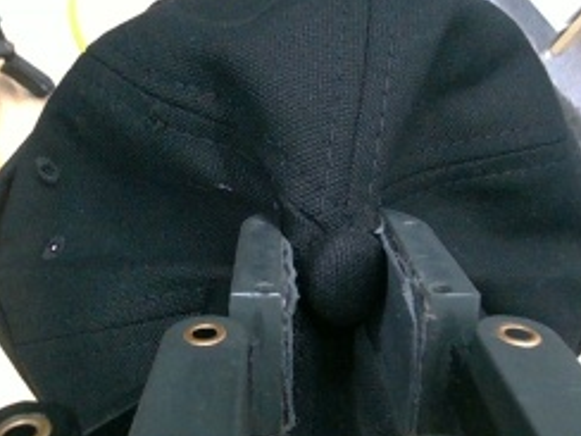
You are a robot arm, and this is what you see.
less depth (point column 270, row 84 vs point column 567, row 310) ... point column 270, row 84
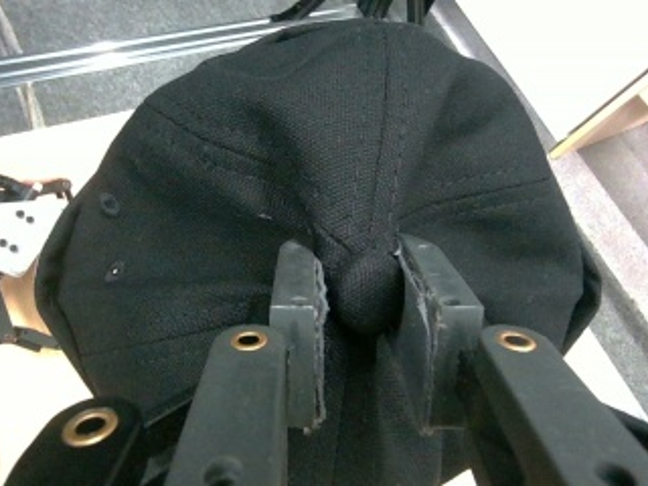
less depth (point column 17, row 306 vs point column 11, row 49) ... point column 17, row 306
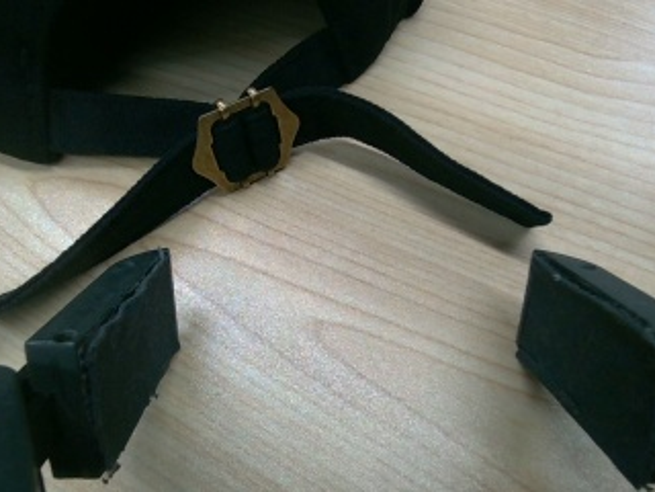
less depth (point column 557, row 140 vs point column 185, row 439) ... point column 185, row 439
